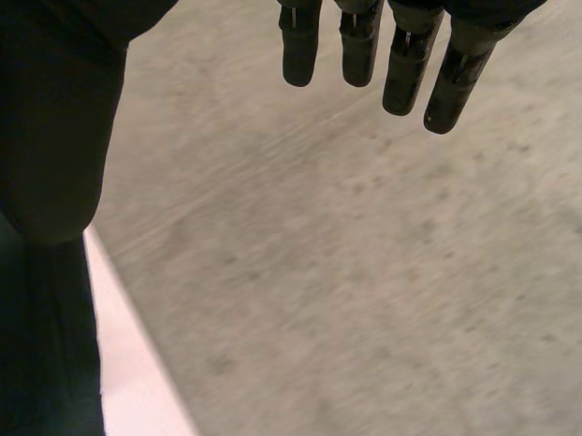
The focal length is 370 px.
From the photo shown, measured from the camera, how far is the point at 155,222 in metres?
0.53

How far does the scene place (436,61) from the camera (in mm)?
536

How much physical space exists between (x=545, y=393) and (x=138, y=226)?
1.878ft

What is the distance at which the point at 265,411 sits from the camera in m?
0.47

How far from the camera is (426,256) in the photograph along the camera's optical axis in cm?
49.0

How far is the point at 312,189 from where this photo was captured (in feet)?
1.70

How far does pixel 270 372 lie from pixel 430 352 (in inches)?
8.15

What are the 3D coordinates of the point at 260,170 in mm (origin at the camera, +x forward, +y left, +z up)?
(527, 43, 68)

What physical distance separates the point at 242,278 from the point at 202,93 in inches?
11.21

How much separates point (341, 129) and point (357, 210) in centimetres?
11.9

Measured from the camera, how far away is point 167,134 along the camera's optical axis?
1.797 ft

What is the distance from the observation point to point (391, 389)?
467mm

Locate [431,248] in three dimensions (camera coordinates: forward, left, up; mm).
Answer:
(491, -187, -40)

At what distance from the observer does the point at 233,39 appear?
565mm

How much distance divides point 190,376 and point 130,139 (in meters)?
0.35

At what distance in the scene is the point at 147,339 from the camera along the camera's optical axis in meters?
0.50

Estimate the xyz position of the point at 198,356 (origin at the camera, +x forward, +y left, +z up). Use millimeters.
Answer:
(492, 123, -185)

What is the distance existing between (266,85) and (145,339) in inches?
15.67
